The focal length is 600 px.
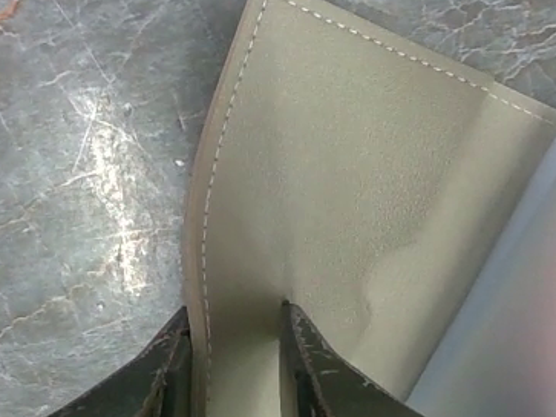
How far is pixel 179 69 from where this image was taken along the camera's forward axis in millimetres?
138

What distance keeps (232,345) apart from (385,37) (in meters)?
0.085

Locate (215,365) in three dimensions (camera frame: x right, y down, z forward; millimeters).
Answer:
(-17, 42, 158)

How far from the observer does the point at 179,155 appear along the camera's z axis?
5.62 inches

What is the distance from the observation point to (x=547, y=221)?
6.07 inches

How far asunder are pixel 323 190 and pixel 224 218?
0.083 ft

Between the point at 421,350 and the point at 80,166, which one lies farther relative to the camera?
the point at 421,350

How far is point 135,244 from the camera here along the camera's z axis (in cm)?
14.7

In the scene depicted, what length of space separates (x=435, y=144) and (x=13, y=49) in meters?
0.101

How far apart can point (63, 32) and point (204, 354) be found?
0.080 meters

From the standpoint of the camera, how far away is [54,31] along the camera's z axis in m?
0.135

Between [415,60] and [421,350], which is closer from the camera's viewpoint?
[415,60]

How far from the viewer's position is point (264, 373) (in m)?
0.161

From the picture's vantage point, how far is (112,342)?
0.502 ft

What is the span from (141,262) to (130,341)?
2.2 cm

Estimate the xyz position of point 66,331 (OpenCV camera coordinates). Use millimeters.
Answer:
(-55, 32, 152)

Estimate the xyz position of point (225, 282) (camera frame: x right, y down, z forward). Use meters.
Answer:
(-0.013, 0.019, 0.153)

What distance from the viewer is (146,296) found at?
0.150 metres

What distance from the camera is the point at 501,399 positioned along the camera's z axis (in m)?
0.167

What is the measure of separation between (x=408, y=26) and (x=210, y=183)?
0.188 feet
